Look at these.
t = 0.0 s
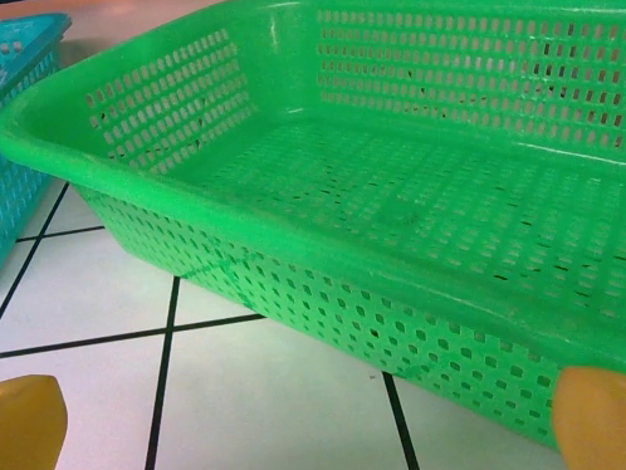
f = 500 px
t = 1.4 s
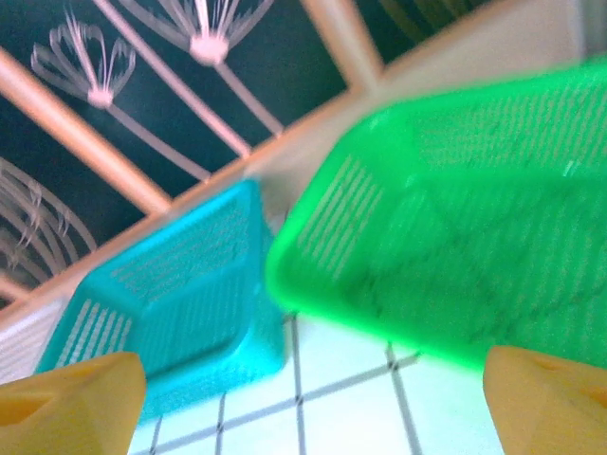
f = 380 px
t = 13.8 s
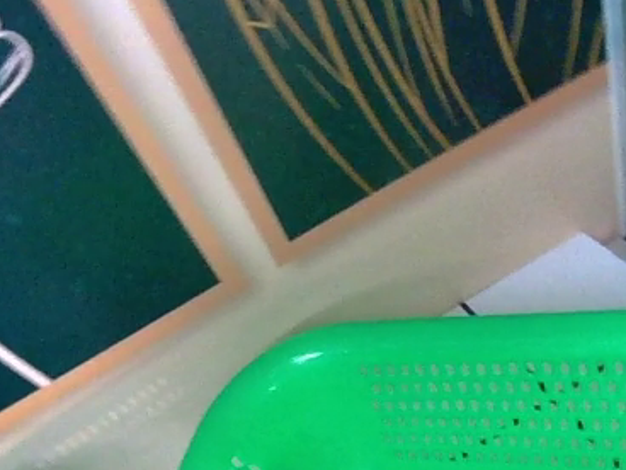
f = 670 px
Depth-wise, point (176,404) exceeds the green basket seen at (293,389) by sixty-seven millimetres.
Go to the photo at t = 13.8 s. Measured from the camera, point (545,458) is three hundred fifteen millimetres away.
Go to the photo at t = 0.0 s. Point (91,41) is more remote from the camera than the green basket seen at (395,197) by one hundred twenty-four millimetres.
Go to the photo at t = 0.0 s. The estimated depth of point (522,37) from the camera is three hundred five millimetres.
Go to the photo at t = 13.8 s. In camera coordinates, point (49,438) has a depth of three hundred sixty-six millimetres.
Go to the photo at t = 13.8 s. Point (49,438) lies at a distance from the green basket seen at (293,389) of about one hundred fifty millimetres.
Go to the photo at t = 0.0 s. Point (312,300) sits one hundred ninety-three millimetres from the camera.
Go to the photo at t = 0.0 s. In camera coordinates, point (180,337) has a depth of two hundred forty-three millimetres.
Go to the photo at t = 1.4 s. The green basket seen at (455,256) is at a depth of three hundred sixty-five millimetres.
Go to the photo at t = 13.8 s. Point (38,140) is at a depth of two hundred ninety-six millimetres.
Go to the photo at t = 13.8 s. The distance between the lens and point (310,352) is three hundred twenty millimetres.
